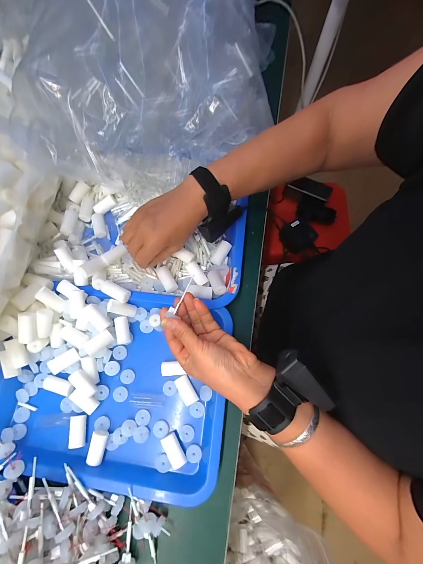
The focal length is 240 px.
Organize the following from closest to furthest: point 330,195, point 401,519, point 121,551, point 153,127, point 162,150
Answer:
point 401,519 < point 121,551 < point 153,127 < point 162,150 < point 330,195

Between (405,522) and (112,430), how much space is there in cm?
33.3

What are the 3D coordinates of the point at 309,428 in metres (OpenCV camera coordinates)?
(0.100, 0.154, 0.241)

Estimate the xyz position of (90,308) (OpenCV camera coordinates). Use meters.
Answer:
(-0.174, 0.041, 0.332)

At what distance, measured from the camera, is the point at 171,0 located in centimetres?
37.4

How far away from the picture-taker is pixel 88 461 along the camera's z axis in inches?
11.46

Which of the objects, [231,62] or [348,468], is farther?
[231,62]

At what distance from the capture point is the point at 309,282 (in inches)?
14.67

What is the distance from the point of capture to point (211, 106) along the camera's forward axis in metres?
0.390

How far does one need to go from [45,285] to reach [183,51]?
41.9 centimetres

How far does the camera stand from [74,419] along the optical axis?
31.1cm

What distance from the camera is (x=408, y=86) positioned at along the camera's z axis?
25.2 centimetres

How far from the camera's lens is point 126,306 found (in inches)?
14.04

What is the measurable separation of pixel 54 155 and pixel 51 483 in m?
0.445

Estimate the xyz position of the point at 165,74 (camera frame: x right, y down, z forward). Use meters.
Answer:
(-0.077, -0.327, 0.418)

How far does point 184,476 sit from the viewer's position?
0.294 m

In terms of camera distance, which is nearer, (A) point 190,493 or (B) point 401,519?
(B) point 401,519

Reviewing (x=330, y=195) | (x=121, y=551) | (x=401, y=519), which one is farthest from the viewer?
(x=330, y=195)

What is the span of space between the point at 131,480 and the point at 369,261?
382mm

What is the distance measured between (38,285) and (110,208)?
17.9 centimetres

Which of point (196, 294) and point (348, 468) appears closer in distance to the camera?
point (348, 468)

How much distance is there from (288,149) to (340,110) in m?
0.068

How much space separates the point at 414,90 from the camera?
9.77 inches
